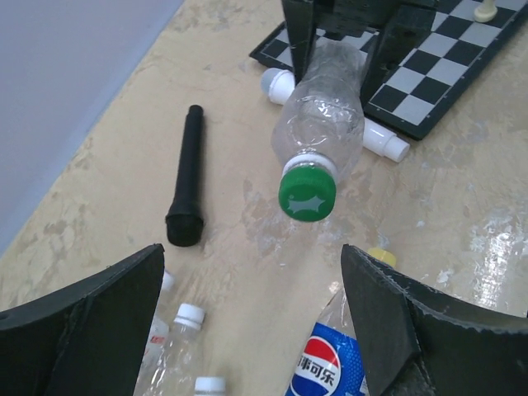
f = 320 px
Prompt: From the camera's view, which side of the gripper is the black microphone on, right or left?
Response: Left

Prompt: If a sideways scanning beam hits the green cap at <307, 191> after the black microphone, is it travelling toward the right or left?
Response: Right

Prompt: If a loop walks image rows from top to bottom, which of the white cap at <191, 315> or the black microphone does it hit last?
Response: The white cap

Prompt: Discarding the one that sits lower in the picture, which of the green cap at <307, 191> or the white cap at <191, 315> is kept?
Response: The green cap

